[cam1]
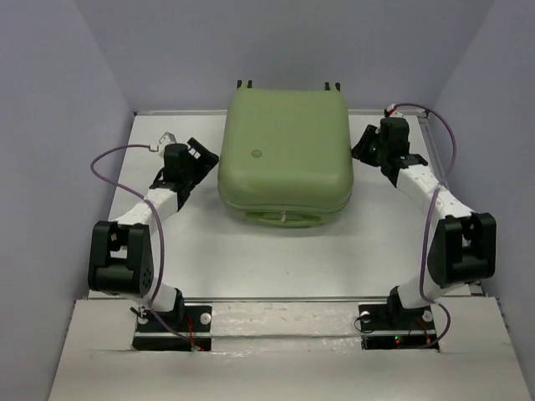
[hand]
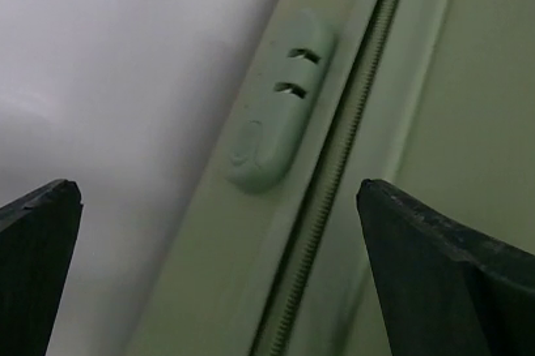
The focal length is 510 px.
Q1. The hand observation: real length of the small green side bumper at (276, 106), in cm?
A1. approximately 7.3cm

